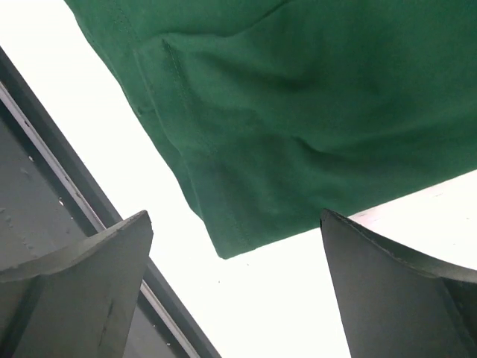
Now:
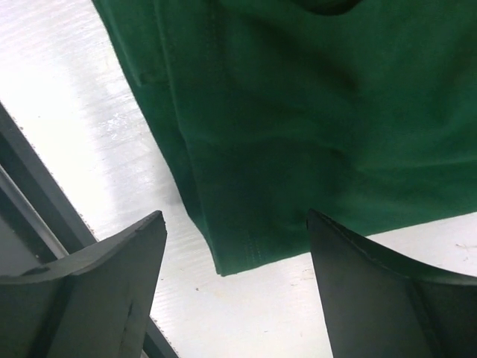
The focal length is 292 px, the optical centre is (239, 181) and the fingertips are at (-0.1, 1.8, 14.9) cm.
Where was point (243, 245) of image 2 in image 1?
[232, 230]
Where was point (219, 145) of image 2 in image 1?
[202, 149]
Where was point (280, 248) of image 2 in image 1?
[266, 230]
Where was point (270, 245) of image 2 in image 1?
[256, 228]
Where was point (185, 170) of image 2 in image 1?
[182, 171]
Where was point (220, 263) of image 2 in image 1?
[218, 247]
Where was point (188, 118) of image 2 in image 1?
[174, 131]
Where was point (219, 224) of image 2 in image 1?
[211, 214]
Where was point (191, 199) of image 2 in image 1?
[189, 193]
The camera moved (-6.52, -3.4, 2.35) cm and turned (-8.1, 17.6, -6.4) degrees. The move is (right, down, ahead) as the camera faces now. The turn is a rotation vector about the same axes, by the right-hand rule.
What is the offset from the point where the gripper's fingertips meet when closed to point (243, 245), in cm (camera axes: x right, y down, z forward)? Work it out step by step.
Match in image 1: (232, 230)
Lens distortion: small
Corrected for the turn = (232, 230) rotated by (8.1, -17.6, 6.4) degrees = (136, 183)
Parallax in x = 136 − 243 = -107 px
Pixels from centre = 136 − 239 = -103 px
Depth = (focal length × move right − pixels from centre × move ahead) / parallax = (292 × (-6.52) − (-103) × 2.35) / (-107) = (-1903.84 − (-242.05)) / (-107) = -1661.79 / (-107) = 15.5 cm
Right of the camera = (x − centre x) × depth / focal length = (243 − 239) × 15.5 / 292 = 0.2 cm
Down from the camera = (y − centre y) × depth / focal length = (245 − 181) × 15.5 / 292 = 3.4 cm
From the fingertips = (right, down, depth) − fingertips = (0.2, 3.4, 15.5) − (-0.1, 1.8, 14.9) = (0.3, 1.6, 0.6) cm
If I closed now, would that point be between the fingertips? maybe
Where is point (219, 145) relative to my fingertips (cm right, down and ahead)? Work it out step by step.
Match in image 1: (202, 149)
Lens distortion: small
Corrected for the turn = (202, 149) rotated by (8.1, -17.6, 6.4) degrees = (108, 91)
Parallax in x = 108 − 219 = -111 px
Pixels from centre = 108 − 239 = -131 px
Depth = (focal length × move right − pixels from centre × move ahead) / parallax = (292 × (-6.52) − (-131) × 2.35) / (-111) = (-1903.84 − (-307.85)) / (-111) = -1595.99 / (-111) = 14.4 cm
Right of the camera = (x − centre x) × depth / focal length = (219 − 239) × 14.4 / 292 = -1.0 cm
Down from the camera = (y − centre y) × depth / focal length = (145 − 181) × 14.4 / 292 = -1.8 cm
From the fingertips = (right, down, depth) − fingertips = (-1.0, -1.8, 14.4) − (-0.1, 1.8, 14.9) = (-0.9, -3.6, -0.5) cm
If I closed now, would that point be between the fingertips? no
